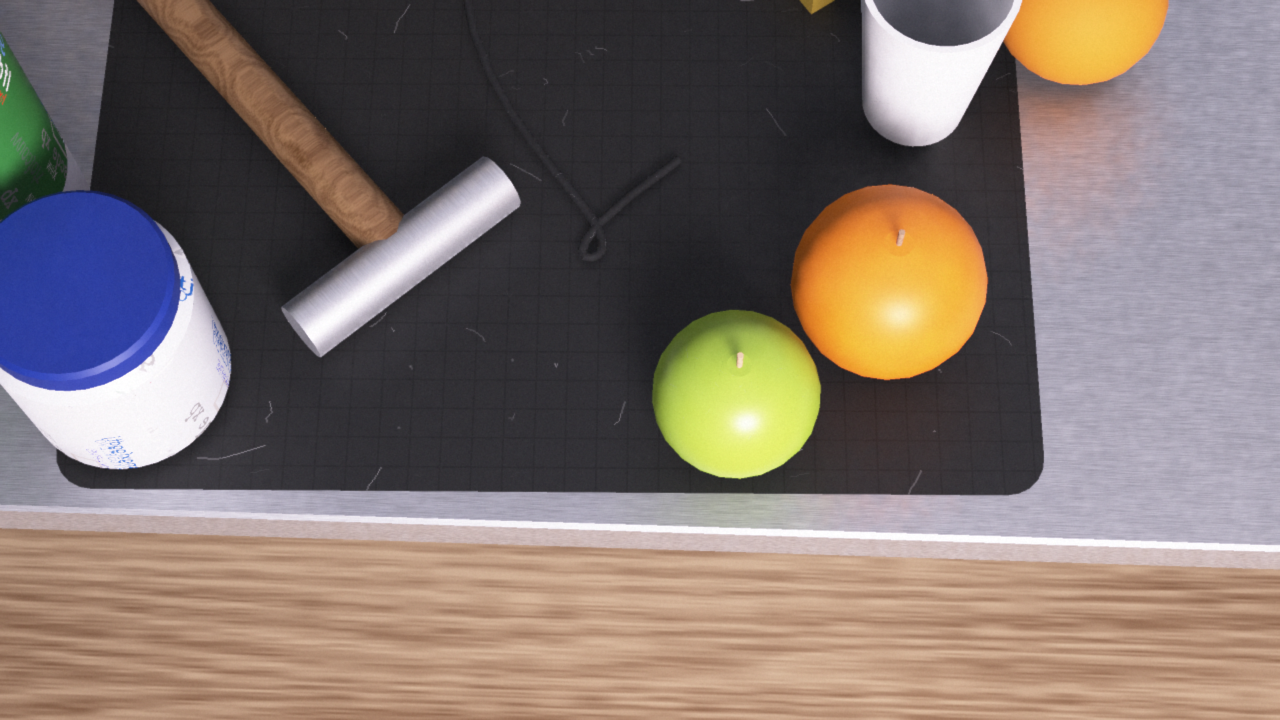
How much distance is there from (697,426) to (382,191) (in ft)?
0.611

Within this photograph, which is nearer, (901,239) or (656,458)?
(901,239)

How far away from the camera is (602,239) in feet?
2.819

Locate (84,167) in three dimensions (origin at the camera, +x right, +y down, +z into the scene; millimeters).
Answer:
(-249, -86, 879)

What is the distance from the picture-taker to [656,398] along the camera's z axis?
793 mm

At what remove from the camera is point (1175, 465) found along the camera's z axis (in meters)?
0.824

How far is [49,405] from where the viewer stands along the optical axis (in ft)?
2.467

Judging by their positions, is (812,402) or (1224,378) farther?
(1224,378)

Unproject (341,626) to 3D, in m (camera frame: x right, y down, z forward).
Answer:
(-0.222, 0.198, 1.458)

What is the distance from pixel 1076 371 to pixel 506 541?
0.836 feet

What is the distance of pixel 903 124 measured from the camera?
860 mm

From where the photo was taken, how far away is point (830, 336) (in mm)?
795

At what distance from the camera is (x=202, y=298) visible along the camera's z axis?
0.787 metres

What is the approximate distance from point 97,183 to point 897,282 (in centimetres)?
36.2

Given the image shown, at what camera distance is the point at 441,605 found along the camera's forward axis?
4.802 ft

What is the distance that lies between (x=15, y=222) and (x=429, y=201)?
175 mm

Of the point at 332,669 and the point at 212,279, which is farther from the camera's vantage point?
the point at 332,669
